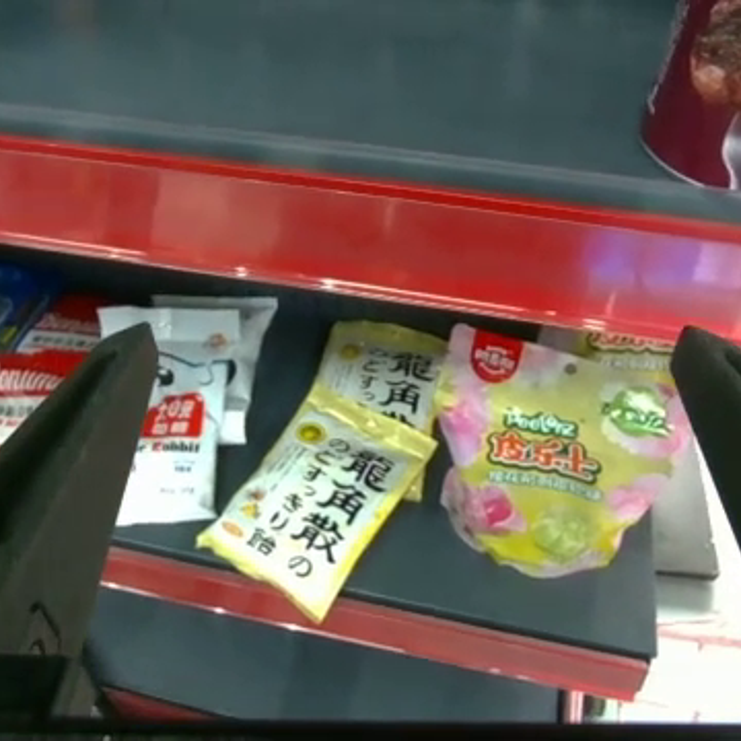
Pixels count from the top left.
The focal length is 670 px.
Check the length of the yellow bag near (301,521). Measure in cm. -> approximately 18.5 centimeters
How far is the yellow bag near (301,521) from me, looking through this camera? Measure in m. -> approximately 0.570 meters
